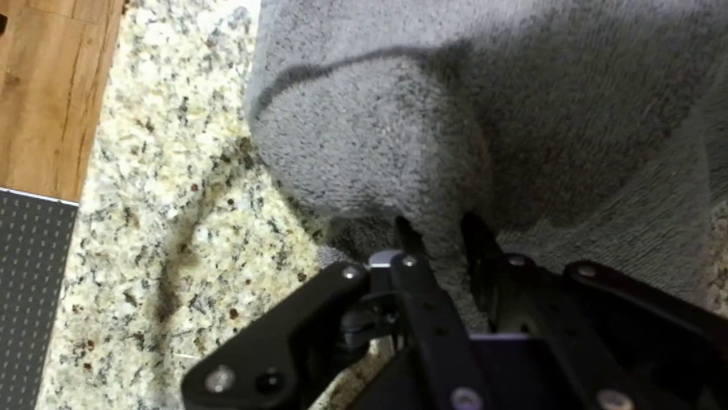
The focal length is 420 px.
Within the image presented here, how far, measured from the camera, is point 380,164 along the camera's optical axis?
6.38 inches

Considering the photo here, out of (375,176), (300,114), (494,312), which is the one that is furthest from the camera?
(300,114)

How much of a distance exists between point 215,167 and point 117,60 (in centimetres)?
7.3

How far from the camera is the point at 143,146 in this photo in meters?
0.22

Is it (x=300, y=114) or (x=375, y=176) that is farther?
(x=300, y=114)

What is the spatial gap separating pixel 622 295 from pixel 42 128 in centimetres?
119.8

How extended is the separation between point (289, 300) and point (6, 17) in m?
1.24

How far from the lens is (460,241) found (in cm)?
15.8

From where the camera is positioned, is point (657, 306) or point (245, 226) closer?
point (657, 306)

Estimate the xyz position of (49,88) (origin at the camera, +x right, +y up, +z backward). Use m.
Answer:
(-0.731, 0.271, -0.962)

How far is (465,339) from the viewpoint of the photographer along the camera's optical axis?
8.8 cm

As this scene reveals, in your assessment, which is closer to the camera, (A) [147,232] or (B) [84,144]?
(A) [147,232]

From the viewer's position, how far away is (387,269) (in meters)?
0.13

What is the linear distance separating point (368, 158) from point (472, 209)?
0.05m

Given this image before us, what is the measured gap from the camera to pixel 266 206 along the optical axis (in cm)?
22.8

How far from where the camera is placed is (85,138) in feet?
3.20

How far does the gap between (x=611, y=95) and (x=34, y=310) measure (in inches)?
47.71

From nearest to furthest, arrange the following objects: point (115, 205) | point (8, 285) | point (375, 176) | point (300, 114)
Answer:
point (375, 176) < point (300, 114) < point (115, 205) < point (8, 285)

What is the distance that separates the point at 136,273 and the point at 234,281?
2.00 inches

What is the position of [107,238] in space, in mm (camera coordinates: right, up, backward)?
(-136, -17, -220)

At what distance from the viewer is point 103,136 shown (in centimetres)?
21.7

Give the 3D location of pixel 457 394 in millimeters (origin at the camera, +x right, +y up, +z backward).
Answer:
(15, -32, -70)

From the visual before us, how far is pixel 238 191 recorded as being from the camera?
0.23 m
